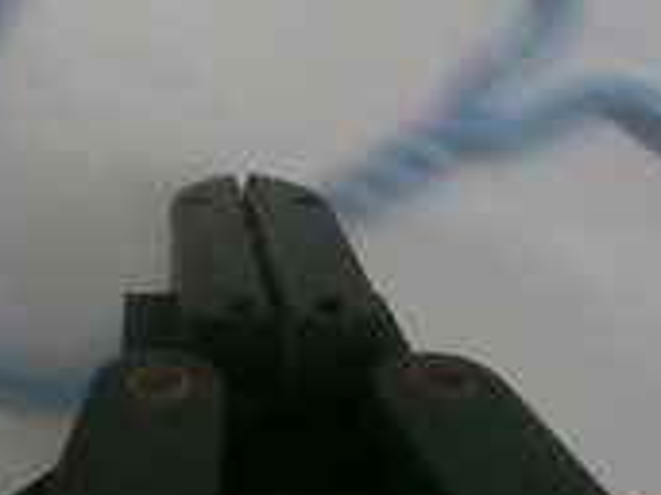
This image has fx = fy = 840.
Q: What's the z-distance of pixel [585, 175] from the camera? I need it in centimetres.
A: 12.1 centimetres
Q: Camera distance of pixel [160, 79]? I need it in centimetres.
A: 11.7 centimetres
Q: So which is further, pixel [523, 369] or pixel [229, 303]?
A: pixel [523, 369]
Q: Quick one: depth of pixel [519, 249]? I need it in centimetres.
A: 12.0 centimetres
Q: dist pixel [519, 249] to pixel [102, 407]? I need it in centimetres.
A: 7.2 centimetres
